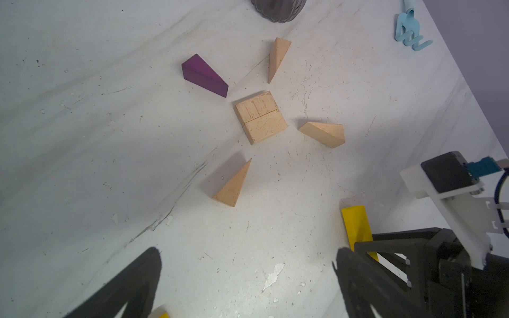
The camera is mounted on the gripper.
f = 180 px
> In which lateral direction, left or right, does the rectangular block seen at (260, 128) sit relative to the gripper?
right
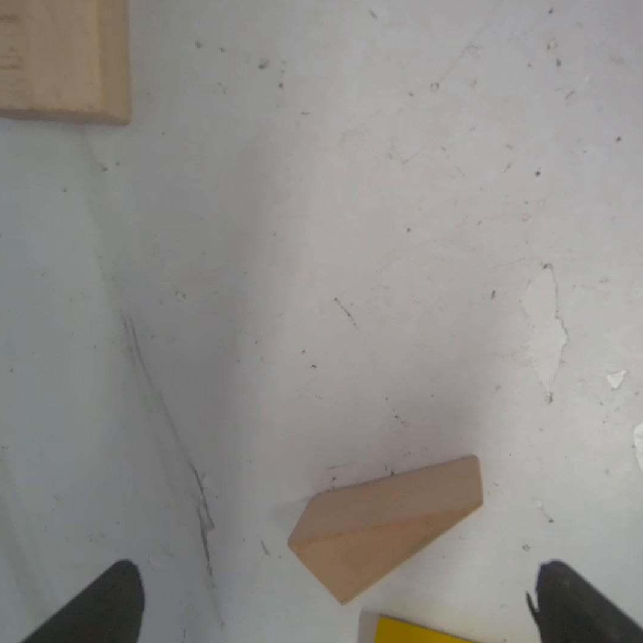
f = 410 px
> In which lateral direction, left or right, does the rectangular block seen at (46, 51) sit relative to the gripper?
left
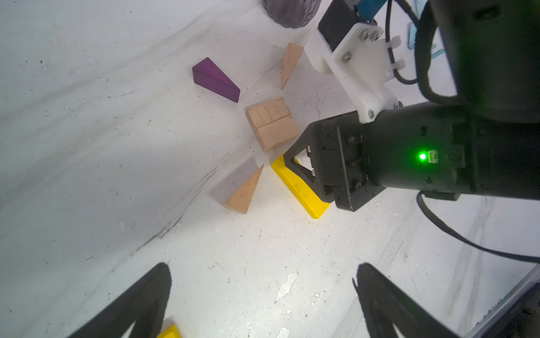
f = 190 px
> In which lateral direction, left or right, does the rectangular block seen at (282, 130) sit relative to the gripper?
right
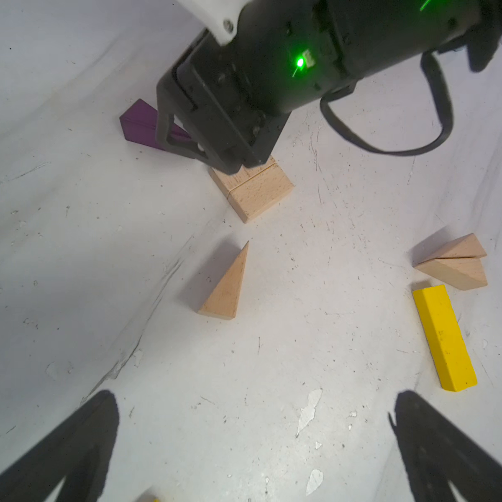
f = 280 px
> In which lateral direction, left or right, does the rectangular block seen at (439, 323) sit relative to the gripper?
right
